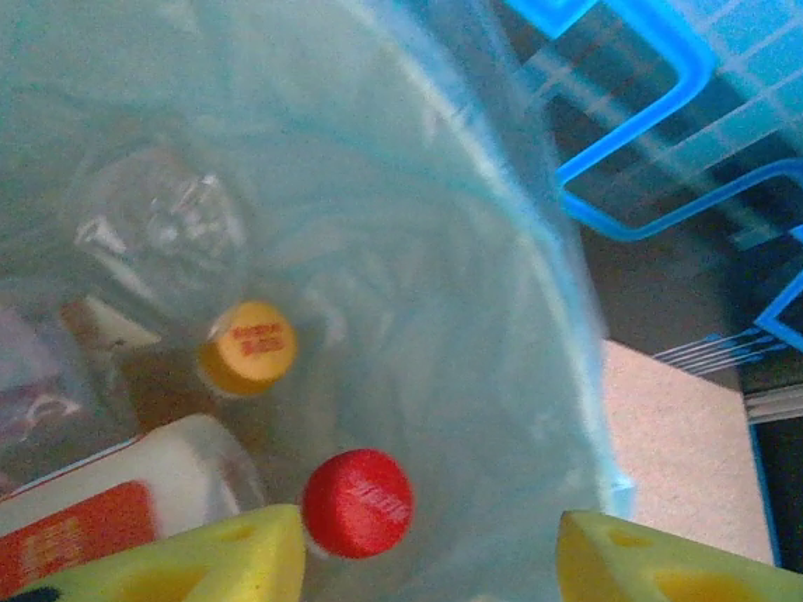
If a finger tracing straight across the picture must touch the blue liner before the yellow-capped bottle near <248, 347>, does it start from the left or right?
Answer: right
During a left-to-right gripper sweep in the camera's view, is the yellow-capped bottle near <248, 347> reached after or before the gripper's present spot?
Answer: before
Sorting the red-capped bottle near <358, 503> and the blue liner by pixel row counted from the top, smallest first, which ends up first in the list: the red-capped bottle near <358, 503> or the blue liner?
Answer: the blue liner
